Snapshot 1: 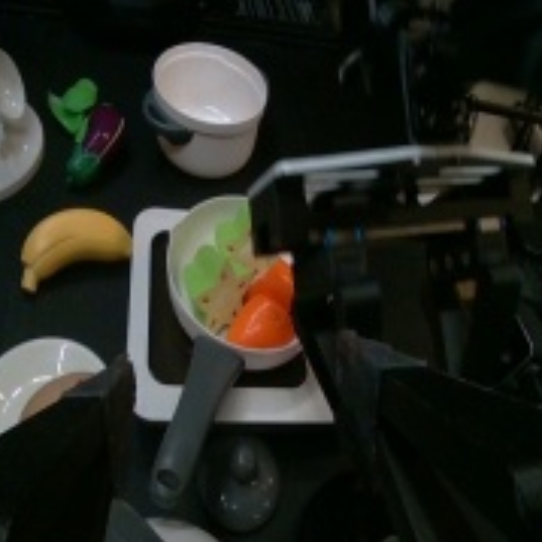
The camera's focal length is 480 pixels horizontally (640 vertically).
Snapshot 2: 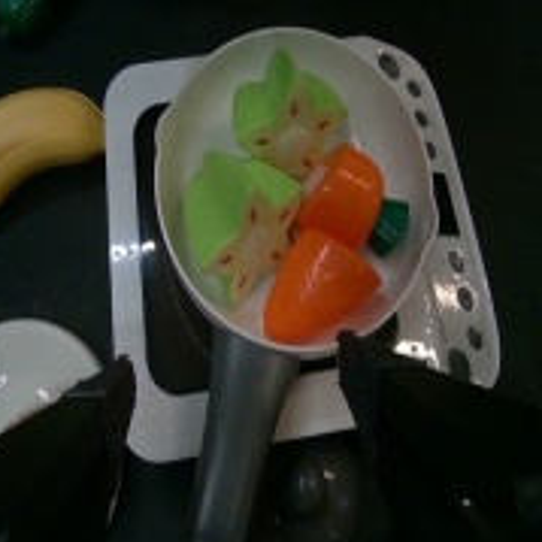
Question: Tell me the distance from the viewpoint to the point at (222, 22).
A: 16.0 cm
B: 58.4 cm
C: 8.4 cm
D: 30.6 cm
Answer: D

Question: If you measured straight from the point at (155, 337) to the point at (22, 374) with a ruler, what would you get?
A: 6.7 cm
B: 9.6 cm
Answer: A

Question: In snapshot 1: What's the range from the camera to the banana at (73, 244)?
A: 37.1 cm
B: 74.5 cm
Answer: A

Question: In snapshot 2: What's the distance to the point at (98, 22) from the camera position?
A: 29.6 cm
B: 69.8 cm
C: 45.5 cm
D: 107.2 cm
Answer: A

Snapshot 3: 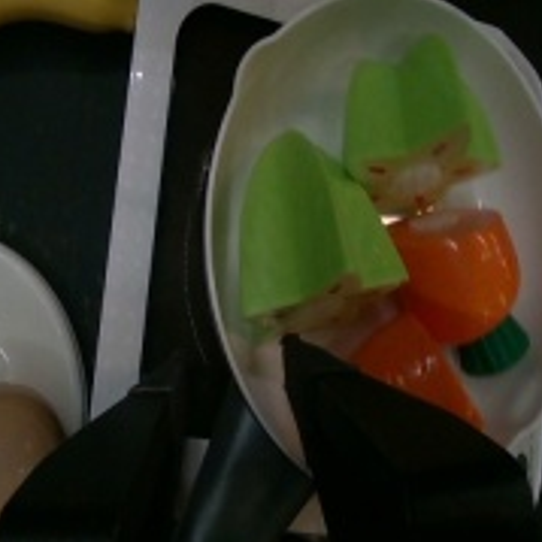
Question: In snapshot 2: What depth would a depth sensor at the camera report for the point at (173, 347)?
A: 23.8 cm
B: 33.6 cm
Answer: A

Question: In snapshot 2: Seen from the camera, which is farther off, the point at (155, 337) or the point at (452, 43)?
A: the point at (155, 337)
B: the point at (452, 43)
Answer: B

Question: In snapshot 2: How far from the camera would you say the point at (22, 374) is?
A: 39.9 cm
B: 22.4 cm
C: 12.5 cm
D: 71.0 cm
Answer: B

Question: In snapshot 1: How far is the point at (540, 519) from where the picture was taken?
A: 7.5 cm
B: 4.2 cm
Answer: A

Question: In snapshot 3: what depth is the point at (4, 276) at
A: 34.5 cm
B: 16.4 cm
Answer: B

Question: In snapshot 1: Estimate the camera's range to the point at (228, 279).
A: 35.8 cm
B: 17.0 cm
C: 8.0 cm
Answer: A

